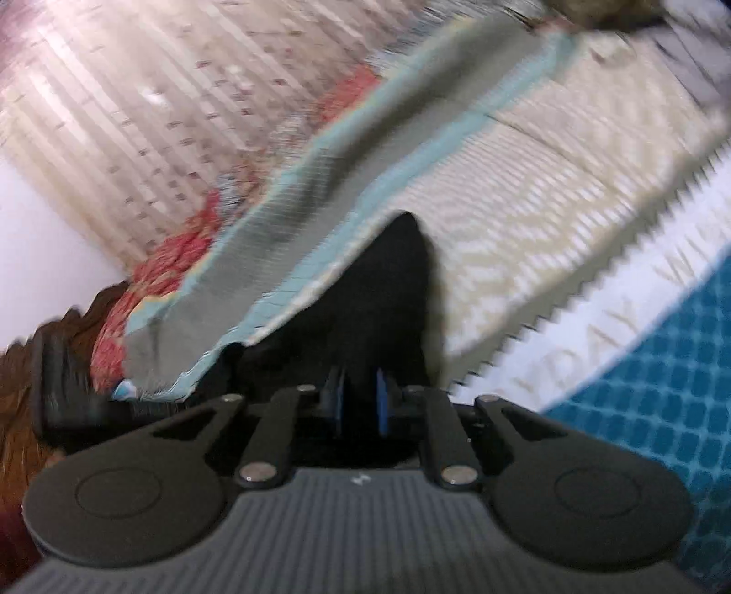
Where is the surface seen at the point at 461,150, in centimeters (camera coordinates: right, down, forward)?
(12.4, -17.7, 38.2)

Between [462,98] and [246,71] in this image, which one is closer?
[462,98]

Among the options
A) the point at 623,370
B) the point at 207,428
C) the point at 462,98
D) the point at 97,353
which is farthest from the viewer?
the point at 97,353

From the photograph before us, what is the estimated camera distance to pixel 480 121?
39.3 centimetres

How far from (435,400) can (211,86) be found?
146.4cm

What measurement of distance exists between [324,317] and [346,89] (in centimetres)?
94.6

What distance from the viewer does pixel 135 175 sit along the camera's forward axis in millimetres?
1278

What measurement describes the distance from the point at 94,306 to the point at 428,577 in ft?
5.494

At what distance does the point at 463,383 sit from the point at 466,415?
0.102 metres

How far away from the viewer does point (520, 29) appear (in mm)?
434

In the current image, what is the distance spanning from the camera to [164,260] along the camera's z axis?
3.872ft

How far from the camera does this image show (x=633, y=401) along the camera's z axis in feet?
0.336

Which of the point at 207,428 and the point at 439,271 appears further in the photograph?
the point at 439,271

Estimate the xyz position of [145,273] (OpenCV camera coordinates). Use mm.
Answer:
(-876, -78, 1188)

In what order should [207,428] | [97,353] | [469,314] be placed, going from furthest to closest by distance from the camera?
1. [97,353]
2. [469,314]
3. [207,428]

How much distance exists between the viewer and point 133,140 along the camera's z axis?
1.178 metres

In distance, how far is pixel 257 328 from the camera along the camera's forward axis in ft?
1.819

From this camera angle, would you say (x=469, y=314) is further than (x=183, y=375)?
No

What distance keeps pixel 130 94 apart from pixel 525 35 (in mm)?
1497

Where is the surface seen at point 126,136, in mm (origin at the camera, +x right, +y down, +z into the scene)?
(-1070, -716, 1162)

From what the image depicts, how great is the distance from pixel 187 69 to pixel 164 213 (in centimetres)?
69.5

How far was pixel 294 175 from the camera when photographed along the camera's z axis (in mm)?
688

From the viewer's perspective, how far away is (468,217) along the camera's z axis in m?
0.281
